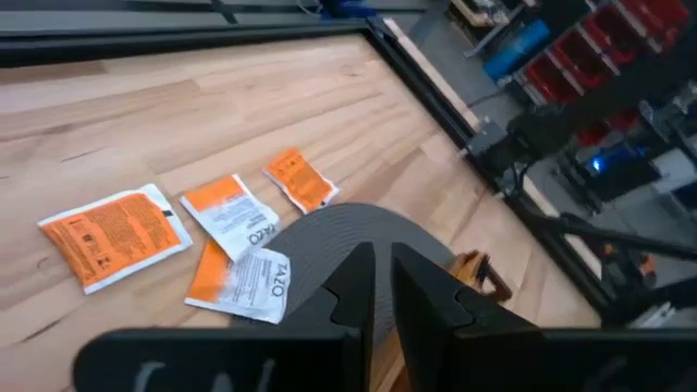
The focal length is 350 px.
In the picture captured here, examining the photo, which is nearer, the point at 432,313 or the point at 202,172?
the point at 432,313

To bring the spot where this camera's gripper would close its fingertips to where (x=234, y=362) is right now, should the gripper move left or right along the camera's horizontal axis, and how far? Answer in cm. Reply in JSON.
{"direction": "left", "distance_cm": 2.2}

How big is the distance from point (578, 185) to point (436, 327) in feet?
14.694

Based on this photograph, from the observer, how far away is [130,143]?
0.309 metres

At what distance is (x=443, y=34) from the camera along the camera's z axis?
397.2 centimetres

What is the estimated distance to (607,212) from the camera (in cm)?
395.9

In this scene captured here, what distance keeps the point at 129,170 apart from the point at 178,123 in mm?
75

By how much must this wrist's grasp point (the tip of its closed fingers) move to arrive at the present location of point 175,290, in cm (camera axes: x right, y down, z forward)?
(-14.5, 5.1, 16.0)

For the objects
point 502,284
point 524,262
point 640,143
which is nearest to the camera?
point 502,284

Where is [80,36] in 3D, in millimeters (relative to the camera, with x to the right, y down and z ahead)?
(-247, -148, 318)

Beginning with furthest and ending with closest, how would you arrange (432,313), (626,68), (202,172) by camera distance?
(626,68) > (202,172) > (432,313)

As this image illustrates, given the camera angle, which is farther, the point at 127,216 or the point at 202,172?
the point at 202,172

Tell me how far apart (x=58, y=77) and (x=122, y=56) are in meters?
0.066

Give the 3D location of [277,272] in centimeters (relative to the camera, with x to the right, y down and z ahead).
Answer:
(-6.7, 6.7, 32.0)

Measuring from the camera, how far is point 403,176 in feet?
1.730

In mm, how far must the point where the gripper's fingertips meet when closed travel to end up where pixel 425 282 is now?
33

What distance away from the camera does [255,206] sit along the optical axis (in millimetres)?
343

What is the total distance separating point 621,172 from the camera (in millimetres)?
3574

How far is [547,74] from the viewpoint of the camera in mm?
4048

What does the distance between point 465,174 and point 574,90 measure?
4.244 meters

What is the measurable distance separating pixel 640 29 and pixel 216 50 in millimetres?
4621

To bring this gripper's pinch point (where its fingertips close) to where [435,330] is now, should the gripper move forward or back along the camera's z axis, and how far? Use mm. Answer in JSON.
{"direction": "back", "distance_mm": 43}

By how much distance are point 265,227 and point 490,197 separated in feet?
1.564

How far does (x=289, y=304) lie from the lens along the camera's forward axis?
12.40 inches

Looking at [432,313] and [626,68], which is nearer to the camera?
[432,313]

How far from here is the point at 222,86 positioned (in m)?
0.409

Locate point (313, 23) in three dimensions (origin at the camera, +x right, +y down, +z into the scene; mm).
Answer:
(-64, -292, 582)
